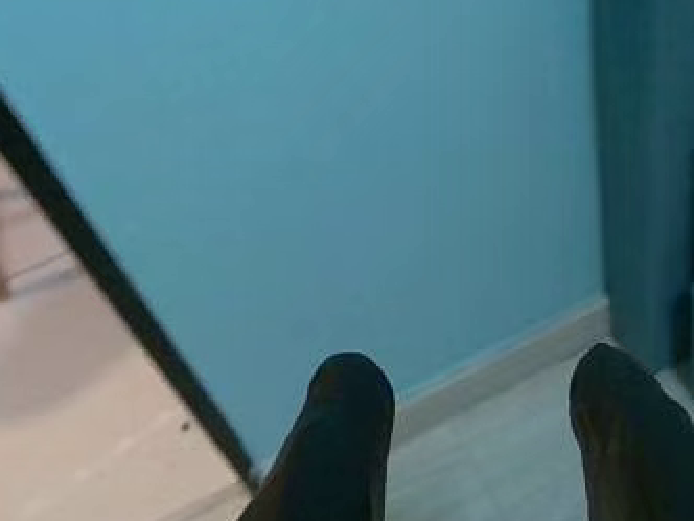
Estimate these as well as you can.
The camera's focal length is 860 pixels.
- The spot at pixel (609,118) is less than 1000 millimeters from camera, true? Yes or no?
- Yes
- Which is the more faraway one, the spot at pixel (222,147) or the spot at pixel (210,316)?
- The spot at pixel (210,316)
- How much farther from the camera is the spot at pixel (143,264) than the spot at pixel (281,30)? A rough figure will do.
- 102 millimeters
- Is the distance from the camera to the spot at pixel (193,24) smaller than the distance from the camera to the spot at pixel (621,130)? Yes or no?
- Yes
